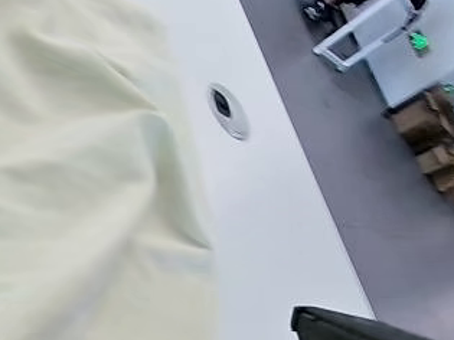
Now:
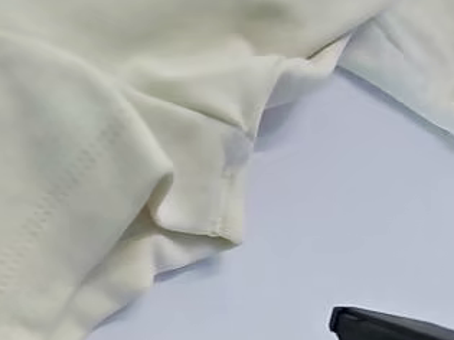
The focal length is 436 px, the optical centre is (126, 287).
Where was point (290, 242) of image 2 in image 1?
out of view
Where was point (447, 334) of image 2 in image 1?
on the gripper
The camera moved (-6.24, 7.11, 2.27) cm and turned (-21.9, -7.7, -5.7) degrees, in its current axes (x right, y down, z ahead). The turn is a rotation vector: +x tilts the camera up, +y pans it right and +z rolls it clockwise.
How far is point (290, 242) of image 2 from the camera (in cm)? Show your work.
In image 1: out of view, so can't triangulate
Depth by eye ~ 17.0 cm
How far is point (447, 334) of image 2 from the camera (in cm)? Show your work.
In image 1: it moves with the camera, so can't triangulate
Depth by eye ~ 7.0 cm
